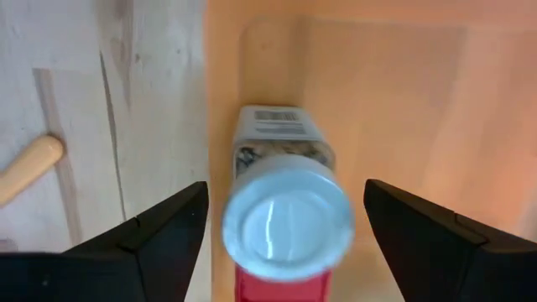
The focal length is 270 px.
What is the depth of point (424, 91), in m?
0.188
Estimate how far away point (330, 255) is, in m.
0.095
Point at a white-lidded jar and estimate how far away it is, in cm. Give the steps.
Position in the image: (288, 219)
Edges: (232, 189), (348, 199)
Apparent size = √((348 - 232)² + (199 - 189)²) = 116 px
True size ≈ 3.8 cm
Distance = focal length × true size / apparent size = 270 × 3.8 / 116 = 8.8 cm
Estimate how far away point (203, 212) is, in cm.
9.9
